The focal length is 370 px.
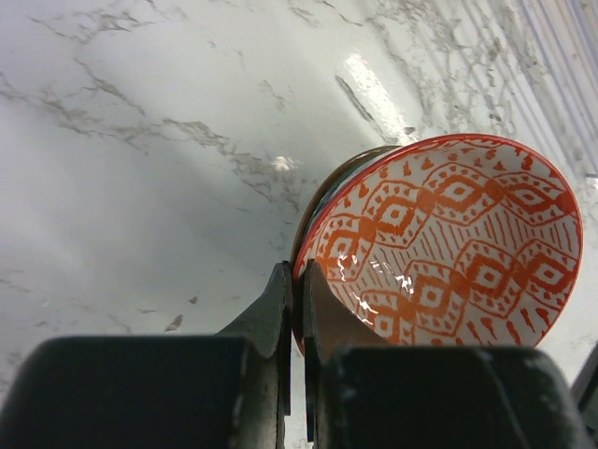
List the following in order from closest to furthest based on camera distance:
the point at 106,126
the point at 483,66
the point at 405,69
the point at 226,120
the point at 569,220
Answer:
the point at 569,220
the point at 106,126
the point at 226,120
the point at 405,69
the point at 483,66

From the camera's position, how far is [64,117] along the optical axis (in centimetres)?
17.0

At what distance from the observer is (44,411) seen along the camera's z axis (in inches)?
1.21

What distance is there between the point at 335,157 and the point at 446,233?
3.29 inches

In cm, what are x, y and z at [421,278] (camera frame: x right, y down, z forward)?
(6.1, 2.7, 19.2)

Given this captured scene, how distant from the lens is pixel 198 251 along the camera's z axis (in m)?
0.199

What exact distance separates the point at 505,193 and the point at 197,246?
0.155 m

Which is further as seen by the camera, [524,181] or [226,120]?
[226,120]

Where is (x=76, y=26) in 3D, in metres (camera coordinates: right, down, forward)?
(-0.107, -0.094, 0.170)

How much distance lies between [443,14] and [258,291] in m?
0.234

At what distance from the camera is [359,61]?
0.235 m

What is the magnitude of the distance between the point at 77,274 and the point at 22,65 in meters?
0.098

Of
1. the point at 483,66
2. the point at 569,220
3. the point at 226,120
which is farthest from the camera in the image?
the point at 483,66

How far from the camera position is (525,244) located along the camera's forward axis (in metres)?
0.170

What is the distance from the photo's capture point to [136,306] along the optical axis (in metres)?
0.187

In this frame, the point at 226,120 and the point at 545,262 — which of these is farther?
the point at 226,120

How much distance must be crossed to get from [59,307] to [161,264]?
0.163ft

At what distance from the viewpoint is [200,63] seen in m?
0.195

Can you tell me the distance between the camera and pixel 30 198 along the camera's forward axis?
0.546 feet

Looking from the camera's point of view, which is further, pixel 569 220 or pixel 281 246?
pixel 281 246

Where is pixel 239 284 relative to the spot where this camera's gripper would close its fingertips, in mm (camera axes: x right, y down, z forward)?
(-35, 15, 60)

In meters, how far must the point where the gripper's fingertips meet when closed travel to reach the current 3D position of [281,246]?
0.071

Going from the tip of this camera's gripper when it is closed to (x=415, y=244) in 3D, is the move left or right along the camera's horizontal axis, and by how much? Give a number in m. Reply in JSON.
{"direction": "right", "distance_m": 0.059}

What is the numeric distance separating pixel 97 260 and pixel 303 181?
11.8 centimetres

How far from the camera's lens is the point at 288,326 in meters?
0.084

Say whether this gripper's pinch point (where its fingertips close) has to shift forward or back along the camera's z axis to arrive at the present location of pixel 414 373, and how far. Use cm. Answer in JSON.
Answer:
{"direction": "back", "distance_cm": 11.7}

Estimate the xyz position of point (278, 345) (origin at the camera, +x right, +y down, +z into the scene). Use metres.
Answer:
(-0.005, 0.023, 0.070)
